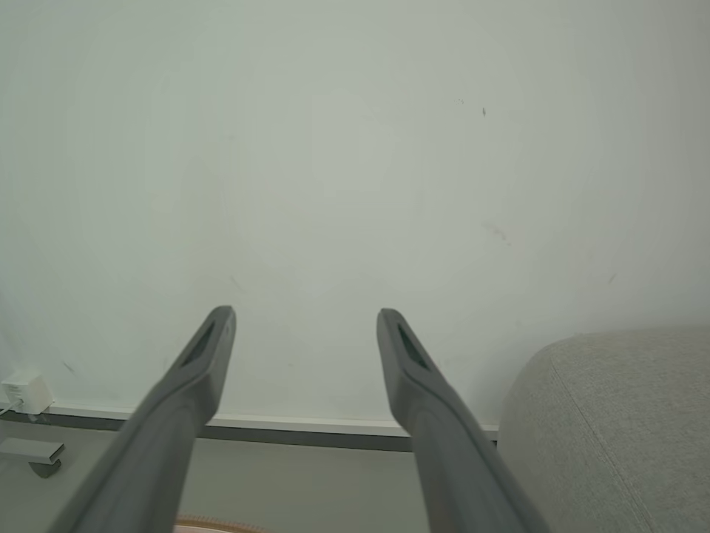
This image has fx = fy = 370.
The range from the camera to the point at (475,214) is fifty-five centimetres.
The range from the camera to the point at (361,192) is fifty-five centimetres.
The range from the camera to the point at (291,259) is sixty centimetres.
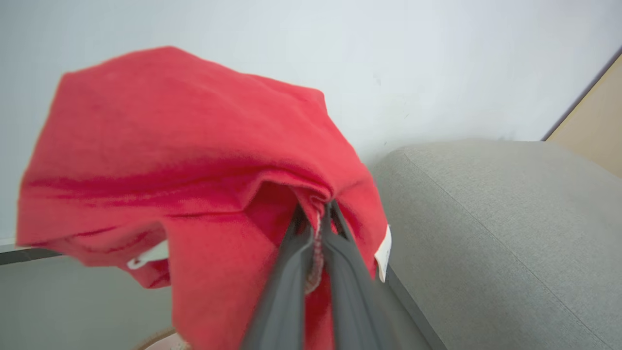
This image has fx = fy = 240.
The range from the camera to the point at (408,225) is fifty-one centimetres.
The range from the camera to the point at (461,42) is fifty-nine centimetres.
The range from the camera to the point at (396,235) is fifty-four centimetres.
